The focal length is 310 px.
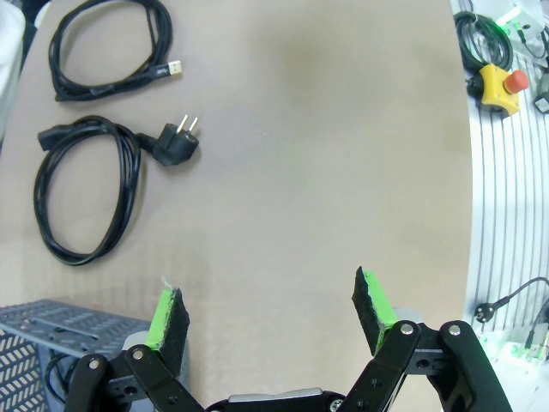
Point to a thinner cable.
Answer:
(161,39)

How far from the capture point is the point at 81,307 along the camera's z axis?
11.32 inches

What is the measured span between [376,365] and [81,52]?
1.432 ft

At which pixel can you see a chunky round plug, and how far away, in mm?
(176, 148), 281 mm

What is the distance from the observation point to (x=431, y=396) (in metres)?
0.282

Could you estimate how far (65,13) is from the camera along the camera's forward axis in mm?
319

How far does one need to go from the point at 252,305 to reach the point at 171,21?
343 millimetres

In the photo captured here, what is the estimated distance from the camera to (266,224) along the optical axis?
0.992 ft

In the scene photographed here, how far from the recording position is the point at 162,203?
0.301 metres

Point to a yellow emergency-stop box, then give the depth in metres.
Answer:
[502,86], 0.402 metres

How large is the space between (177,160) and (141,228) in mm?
79

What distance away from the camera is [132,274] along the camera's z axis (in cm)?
29.3

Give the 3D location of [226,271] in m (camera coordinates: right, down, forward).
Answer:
(-0.041, 0.057, 0.297)

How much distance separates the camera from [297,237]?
0.991ft

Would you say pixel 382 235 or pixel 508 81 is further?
pixel 508 81

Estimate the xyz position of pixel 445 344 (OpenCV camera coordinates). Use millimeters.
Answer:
(58, 43, 84)

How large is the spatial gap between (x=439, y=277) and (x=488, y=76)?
38.3 cm

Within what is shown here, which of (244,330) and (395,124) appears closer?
(244,330)

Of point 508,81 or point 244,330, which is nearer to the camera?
point 244,330

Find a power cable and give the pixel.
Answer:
(129, 180)

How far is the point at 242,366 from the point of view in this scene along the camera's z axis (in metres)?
0.289
